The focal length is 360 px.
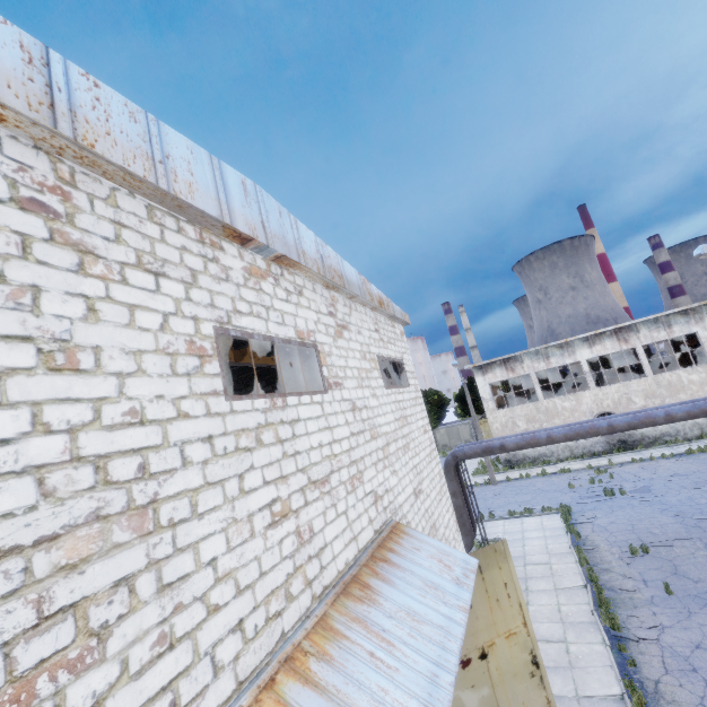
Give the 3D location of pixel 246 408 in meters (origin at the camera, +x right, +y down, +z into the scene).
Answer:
(-1.48, 0.76, 5.00)

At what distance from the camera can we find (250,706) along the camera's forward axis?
359 centimetres

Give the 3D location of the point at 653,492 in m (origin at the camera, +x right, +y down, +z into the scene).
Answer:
(16.54, 7.69, 20.15)

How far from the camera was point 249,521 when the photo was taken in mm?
4449

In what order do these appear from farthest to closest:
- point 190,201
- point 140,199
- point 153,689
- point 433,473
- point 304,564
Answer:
point 433,473 → point 304,564 → point 190,201 → point 140,199 → point 153,689

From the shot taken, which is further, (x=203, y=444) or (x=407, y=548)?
(x=407, y=548)

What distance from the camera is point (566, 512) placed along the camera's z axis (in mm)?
19811

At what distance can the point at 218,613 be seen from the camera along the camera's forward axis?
3.73 m

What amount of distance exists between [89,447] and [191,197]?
334cm

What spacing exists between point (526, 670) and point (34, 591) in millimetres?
9711

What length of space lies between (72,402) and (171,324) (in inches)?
55.7

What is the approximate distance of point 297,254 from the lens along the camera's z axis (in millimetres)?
7176

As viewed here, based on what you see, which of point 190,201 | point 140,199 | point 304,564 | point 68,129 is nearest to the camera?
point 68,129

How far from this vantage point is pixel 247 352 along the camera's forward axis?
12.7 metres

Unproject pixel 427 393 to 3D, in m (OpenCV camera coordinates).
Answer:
(12.44, 6.74, 61.22)

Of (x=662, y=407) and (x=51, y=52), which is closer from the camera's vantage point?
(x=51, y=52)

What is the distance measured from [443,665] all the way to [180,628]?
3.41m

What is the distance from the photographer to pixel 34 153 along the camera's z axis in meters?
3.37

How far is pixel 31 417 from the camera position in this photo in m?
2.77

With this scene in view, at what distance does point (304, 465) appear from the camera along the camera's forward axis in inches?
229

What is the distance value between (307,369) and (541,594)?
40.8 ft

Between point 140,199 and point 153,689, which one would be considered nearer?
point 153,689

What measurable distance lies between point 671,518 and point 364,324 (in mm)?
17653
